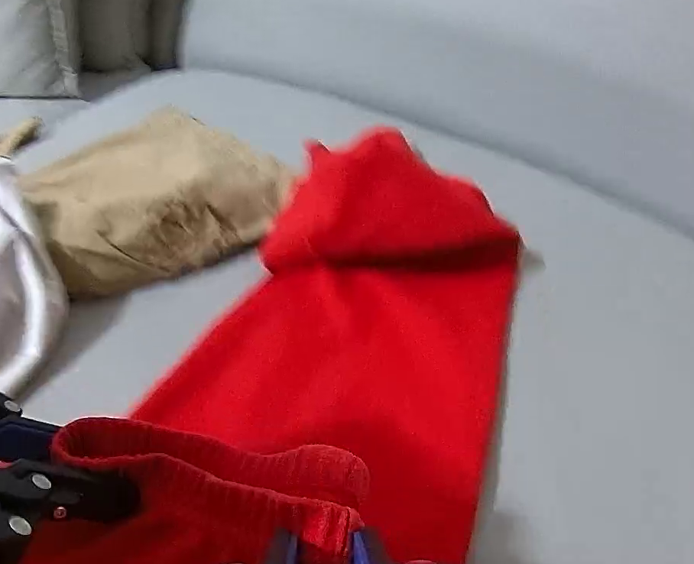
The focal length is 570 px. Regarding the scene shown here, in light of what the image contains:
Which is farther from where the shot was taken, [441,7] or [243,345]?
[441,7]

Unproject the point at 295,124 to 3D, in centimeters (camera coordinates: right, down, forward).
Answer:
(-4.8, -15.3, 53.4)

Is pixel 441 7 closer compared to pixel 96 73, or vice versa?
pixel 441 7

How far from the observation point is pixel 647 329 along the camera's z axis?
1.100ft

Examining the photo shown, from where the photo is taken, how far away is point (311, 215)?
34.9 centimetres

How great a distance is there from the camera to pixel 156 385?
0.898 feet

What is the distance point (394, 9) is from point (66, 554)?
0.547 meters

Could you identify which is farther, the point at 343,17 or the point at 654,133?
the point at 343,17

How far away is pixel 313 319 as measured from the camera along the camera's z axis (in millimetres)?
324

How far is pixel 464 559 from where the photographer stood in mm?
214

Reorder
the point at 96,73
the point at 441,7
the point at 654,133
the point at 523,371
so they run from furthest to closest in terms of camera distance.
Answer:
the point at 96,73 > the point at 441,7 > the point at 654,133 > the point at 523,371

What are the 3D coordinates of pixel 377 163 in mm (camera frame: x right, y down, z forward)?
(18, -71, 334)

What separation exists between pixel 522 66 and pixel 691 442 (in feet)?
1.151

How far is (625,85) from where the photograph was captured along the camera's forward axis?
424 mm

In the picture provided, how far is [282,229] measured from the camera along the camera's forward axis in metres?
0.366

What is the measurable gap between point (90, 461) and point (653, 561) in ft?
0.835

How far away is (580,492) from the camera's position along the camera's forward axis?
251 millimetres

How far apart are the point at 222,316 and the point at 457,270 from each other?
0.147 m

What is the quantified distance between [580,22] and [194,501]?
47.5cm

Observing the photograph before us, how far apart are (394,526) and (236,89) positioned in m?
0.526

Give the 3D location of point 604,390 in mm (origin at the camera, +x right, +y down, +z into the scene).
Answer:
(148, 57, 299)

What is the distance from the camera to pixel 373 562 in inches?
3.93

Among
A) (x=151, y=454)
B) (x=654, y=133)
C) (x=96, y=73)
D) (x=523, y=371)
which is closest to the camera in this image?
(x=151, y=454)
